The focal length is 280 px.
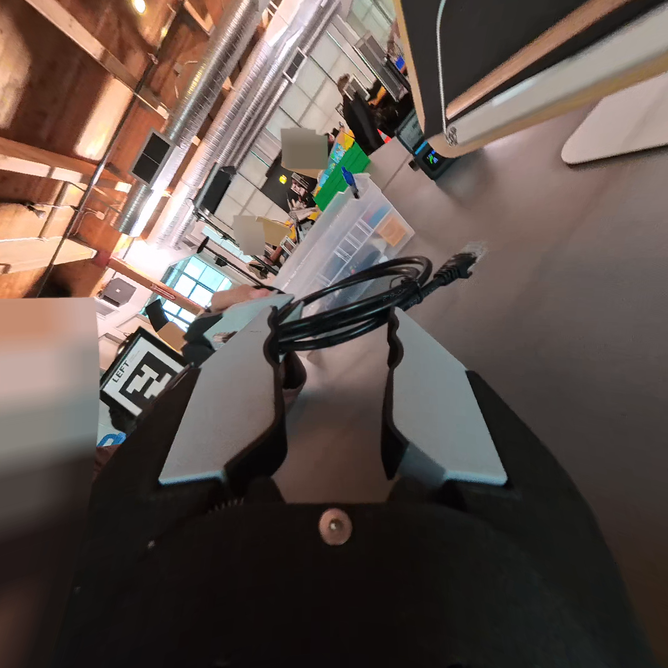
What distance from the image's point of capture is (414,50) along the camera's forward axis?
0.22m

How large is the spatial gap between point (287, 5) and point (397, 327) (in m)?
7.31

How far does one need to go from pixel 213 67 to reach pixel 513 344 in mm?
5156

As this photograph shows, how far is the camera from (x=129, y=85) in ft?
10.31

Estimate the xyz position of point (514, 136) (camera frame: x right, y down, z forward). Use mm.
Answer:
(205, -224, 319)

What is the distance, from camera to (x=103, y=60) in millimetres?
2711

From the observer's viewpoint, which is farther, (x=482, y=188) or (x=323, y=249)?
(x=323, y=249)

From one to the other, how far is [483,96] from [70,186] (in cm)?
536.8

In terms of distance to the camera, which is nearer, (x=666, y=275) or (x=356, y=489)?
(x=666, y=275)

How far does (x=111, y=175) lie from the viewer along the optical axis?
4.07 meters

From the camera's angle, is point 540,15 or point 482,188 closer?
point 540,15

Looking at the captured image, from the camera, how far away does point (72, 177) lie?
3260mm

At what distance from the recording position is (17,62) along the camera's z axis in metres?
2.48

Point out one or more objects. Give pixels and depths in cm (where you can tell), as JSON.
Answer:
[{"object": "black plug", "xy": [452, 269], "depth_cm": 16.1}, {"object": "coil", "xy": [347, 307], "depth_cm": 14.7}, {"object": "grey-brown tabletop", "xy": [560, 325], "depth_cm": 16.0}, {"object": "lit screen", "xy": [432, 159]}, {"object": "clear plastic bin", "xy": [354, 231]}]

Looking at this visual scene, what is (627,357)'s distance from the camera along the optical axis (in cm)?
12.7

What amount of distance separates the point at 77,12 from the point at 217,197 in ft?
9.72

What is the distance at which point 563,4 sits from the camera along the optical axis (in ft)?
0.41

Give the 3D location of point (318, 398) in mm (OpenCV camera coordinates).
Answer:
(-20, 84, 361)
